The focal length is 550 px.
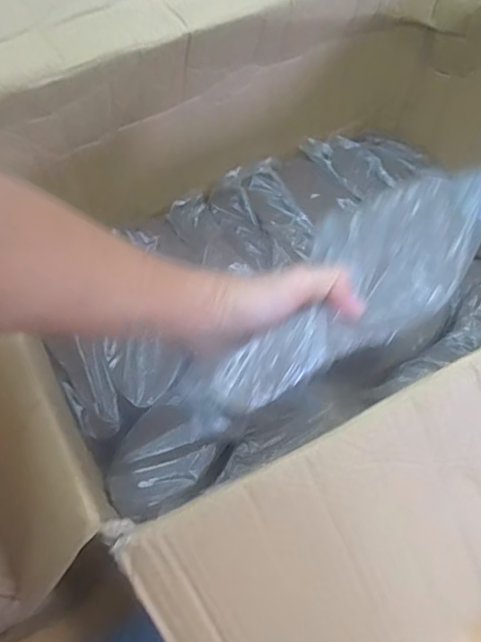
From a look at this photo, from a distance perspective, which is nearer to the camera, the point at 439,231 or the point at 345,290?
the point at 345,290

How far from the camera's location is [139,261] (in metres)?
0.303

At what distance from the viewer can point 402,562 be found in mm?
350

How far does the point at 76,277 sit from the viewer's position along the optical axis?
0.261 meters

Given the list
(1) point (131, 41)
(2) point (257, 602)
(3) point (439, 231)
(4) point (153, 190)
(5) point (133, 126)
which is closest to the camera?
(2) point (257, 602)

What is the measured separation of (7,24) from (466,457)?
20.33 inches

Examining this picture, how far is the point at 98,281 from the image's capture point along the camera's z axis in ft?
0.889

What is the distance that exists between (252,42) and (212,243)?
0.216m

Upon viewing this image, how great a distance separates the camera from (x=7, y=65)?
18.60 inches

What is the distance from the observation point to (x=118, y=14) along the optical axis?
51.6 cm

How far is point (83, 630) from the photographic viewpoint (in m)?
0.596

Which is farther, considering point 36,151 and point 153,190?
point 153,190

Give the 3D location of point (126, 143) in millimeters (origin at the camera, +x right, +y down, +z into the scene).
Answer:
(-125, -196, 619)

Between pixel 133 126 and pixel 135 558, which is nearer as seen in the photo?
pixel 135 558

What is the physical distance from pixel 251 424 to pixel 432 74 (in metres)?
0.485

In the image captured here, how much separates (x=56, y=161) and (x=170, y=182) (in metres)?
0.163

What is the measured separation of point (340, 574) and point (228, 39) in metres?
0.493

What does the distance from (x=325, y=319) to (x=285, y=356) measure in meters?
0.038

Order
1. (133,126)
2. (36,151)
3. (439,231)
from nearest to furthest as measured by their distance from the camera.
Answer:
(439,231) < (36,151) < (133,126)

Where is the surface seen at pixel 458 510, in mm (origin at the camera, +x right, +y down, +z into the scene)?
(143, 124, 358)

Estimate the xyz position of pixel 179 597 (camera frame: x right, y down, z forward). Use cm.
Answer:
(-3.5, 15.8, 31.0)

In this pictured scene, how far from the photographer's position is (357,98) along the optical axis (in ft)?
2.442

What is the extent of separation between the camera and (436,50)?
0.663m
